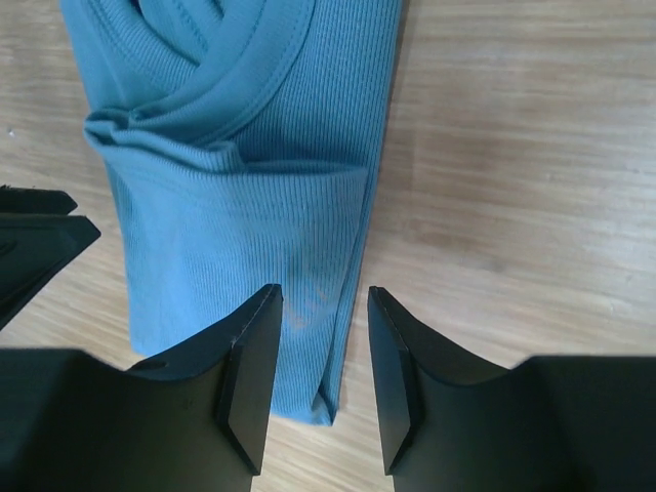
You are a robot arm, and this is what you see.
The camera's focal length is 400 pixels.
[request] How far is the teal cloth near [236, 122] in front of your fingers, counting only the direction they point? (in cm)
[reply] Approx. 5.9 cm
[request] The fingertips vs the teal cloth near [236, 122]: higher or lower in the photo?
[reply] Lower
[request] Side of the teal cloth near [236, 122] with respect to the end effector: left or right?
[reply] Left
